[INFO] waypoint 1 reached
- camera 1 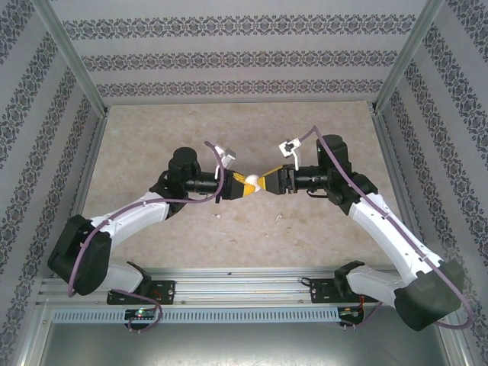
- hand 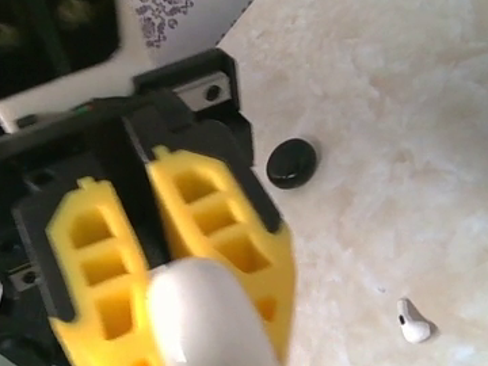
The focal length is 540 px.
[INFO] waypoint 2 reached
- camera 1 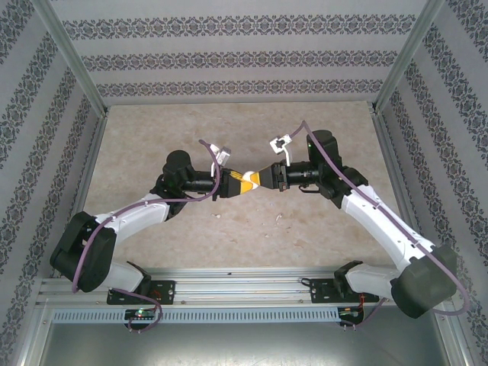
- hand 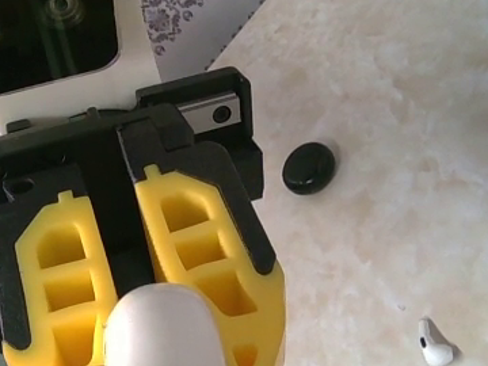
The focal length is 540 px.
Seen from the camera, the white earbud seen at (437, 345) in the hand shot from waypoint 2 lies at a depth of 342 millimeters.
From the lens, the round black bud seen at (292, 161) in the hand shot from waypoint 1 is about 489 millimeters away.
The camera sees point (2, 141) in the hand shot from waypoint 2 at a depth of 139 millimeters.
